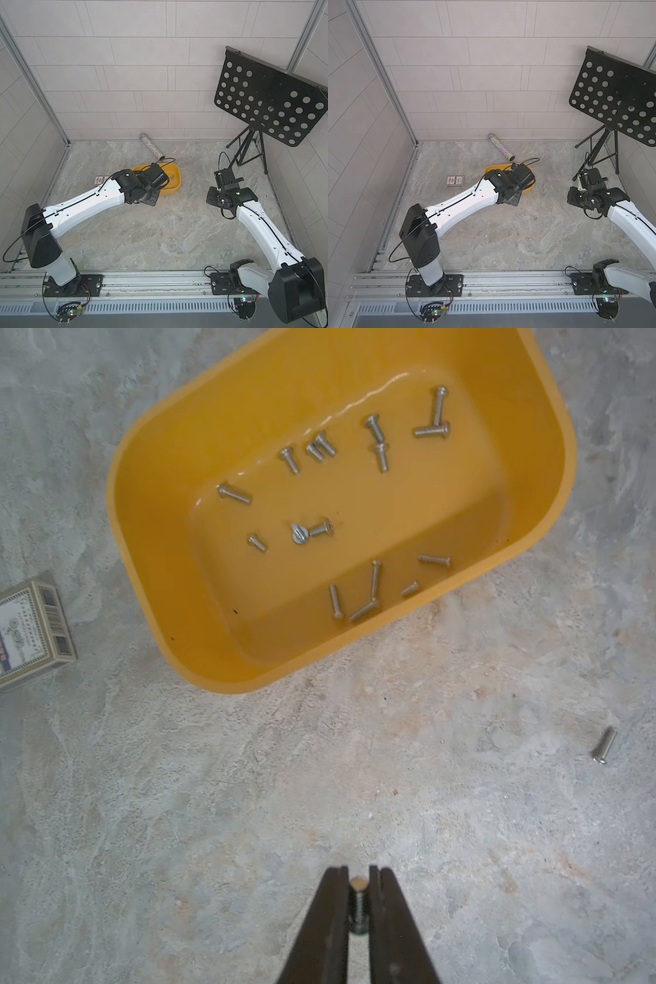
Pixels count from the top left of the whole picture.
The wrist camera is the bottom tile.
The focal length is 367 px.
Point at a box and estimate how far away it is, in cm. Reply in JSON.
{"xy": [147, 459], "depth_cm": 22.1}
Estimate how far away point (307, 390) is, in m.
0.232
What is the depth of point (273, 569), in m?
0.259
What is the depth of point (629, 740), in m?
0.232
